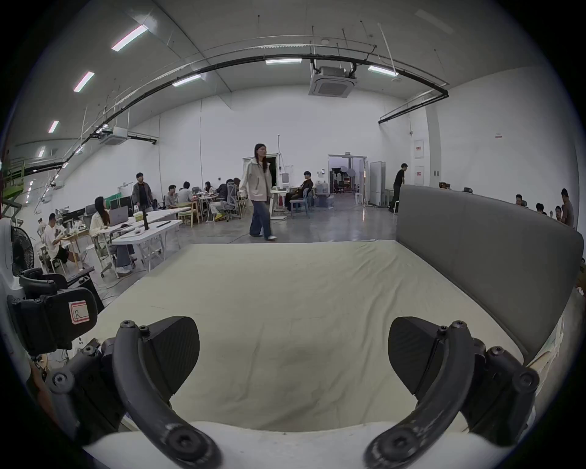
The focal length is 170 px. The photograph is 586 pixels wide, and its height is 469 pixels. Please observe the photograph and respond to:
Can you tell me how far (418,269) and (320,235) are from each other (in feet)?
8.028

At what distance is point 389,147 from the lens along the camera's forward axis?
641.9 cm

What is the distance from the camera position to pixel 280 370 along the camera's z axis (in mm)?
423

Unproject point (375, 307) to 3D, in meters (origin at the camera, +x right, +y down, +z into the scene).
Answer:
(0.363, 0.320, 0.666)

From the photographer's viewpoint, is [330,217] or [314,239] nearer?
[314,239]

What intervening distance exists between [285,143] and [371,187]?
4.026 meters

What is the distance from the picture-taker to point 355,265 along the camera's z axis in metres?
1.044

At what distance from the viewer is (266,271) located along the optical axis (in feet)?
3.370

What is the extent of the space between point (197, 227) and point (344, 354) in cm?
485.1

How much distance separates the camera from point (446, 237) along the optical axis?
78.6cm

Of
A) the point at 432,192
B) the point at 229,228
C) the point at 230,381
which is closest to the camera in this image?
the point at 230,381

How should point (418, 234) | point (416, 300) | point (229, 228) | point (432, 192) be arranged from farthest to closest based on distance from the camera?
point (229, 228) → point (418, 234) → point (432, 192) → point (416, 300)

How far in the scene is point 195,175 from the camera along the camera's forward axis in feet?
22.048

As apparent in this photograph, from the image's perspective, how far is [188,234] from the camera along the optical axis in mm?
3652

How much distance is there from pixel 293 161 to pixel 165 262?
6516mm

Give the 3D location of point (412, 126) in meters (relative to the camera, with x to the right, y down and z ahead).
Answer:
(5.622, -5.082, 5.840)

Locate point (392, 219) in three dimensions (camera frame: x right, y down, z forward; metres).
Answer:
(2.915, -0.454, 4.535)

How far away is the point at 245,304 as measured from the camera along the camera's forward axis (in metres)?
0.735

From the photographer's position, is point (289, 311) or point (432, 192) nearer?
point (289, 311)

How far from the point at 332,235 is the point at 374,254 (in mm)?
2142

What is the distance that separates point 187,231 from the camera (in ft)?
12.930

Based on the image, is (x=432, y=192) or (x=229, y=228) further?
(x=229, y=228)

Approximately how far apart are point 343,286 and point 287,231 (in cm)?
285.9
